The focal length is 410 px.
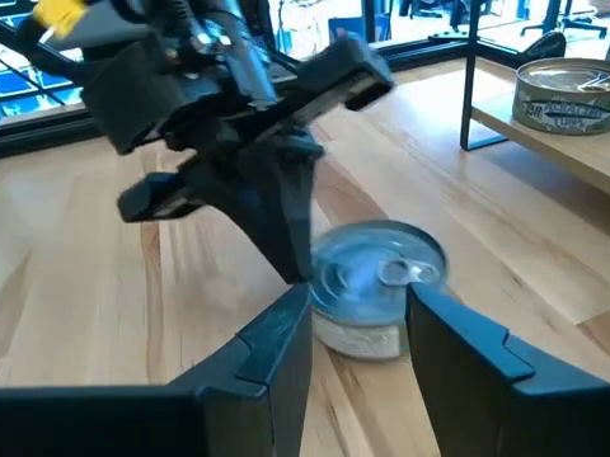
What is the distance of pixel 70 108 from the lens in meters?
0.582

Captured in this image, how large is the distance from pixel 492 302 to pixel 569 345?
45 mm

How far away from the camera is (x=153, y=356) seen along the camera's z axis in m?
0.244

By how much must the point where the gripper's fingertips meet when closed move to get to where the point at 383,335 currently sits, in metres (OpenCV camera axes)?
(0.021, 0.032, 0.086)

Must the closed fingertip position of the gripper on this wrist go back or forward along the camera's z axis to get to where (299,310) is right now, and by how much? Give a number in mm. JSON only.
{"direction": "back", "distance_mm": 22}

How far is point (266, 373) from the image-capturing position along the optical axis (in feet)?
0.201

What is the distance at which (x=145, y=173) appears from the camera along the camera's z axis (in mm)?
443

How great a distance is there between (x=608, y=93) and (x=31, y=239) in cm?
46.8

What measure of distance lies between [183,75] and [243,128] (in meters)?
0.050

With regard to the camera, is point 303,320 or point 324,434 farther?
point 324,434

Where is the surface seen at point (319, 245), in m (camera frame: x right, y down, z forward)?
(0.009, 0.010, 0.246)

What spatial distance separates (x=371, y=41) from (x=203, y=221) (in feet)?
8.325

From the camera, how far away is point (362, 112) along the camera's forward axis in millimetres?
506

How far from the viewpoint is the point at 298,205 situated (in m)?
0.236

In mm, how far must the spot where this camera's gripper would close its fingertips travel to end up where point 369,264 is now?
110

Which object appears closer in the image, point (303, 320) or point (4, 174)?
point (303, 320)

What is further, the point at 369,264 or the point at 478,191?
the point at 478,191

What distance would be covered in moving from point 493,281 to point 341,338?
4.47 inches

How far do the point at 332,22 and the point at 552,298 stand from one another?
9.365 feet

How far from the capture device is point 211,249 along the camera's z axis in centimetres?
32.0

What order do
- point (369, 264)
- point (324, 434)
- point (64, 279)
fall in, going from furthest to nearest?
point (64, 279)
point (369, 264)
point (324, 434)

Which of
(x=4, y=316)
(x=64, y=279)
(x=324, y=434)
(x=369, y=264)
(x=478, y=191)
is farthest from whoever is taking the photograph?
(x=478, y=191)

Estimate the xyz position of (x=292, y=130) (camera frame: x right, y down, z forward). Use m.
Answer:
(-0.006, -0.055, 0.231)

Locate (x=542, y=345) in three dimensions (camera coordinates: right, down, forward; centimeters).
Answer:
(12.6, 6.3, 21.3)

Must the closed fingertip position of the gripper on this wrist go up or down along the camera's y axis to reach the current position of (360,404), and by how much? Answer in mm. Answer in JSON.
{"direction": "down", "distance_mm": 68}

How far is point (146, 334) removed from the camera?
258mm

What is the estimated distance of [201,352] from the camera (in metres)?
0.241
